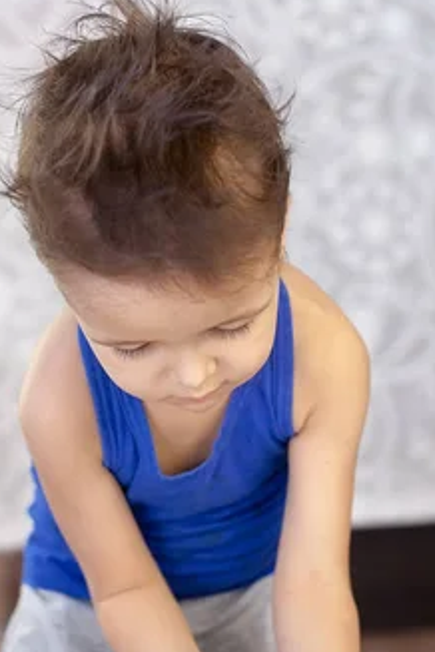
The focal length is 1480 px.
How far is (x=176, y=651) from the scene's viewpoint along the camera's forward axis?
941 mm

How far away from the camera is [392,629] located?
2.08 metres

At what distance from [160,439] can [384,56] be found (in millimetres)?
935

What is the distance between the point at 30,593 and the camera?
1.18m

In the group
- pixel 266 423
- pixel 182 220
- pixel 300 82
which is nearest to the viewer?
pixel 182 220

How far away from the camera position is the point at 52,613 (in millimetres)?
1157

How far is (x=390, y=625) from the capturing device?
6.80ft

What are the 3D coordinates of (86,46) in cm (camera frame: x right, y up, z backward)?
(-7, 15, -83)

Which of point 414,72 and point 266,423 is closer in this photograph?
point 266,423

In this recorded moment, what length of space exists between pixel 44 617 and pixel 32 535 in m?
0.07

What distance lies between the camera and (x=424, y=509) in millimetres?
1942

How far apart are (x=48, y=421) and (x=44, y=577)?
227 millimetres

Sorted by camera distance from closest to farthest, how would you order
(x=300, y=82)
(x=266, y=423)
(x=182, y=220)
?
(x=182, y=220) → (x=266, y=423) → (x=300, y=82)

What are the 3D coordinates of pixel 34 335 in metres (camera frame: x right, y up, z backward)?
(-0.22, -0.01, -1.79)

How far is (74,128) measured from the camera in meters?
0.77

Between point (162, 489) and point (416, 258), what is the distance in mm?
915

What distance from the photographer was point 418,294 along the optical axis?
74.6 inches

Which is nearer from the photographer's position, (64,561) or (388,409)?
(64,561)

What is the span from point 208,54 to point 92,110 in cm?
9

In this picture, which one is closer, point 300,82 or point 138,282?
point 138,282

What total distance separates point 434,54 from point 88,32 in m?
1.03

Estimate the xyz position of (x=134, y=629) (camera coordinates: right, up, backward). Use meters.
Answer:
(-0.05, -0.20, -0.97)

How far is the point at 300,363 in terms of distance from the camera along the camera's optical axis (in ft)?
3.27
